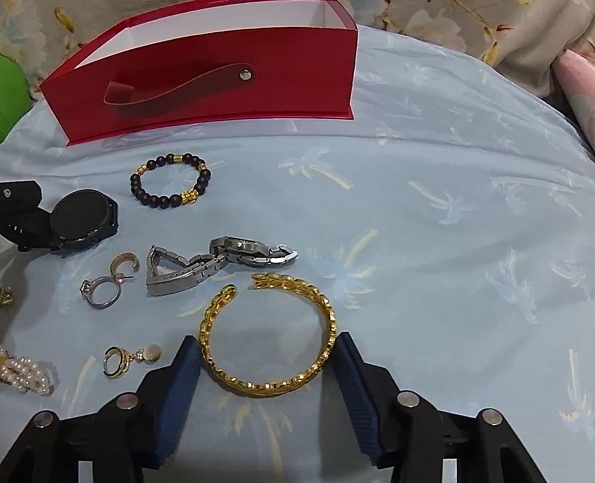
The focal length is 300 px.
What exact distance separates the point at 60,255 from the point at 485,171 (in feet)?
1.115

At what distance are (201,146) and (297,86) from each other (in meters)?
0.101

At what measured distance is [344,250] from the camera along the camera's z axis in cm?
16.0

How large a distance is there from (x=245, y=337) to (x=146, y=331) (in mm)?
48

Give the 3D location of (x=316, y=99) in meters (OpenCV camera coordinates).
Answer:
(0.020, -0.132, 0.258)

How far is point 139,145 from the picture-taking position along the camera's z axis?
0.241 metres

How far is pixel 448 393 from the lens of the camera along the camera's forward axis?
0.107 meters

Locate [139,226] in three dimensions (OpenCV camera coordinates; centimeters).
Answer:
(-9.9, -1.1, 17.1)

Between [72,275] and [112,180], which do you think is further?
[112,180]

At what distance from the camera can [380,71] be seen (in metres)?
0.360

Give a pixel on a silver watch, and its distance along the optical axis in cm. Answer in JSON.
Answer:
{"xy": [217, 258], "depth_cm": 14.6}

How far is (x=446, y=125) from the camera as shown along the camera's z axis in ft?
0.940

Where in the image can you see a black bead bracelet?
(171, 180)

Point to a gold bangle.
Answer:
(271, 336)

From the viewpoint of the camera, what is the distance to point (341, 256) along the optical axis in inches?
6.19

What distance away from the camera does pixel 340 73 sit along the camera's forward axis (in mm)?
235

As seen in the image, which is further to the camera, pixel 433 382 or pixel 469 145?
pixel 469 145

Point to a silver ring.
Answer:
[101,289]

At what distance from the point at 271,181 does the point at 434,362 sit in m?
0.147

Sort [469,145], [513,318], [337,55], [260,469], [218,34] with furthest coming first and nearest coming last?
[469,145] > [337,55] > [218,34] > [513,318] > [260,469]

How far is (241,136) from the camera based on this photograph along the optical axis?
0.797 ft
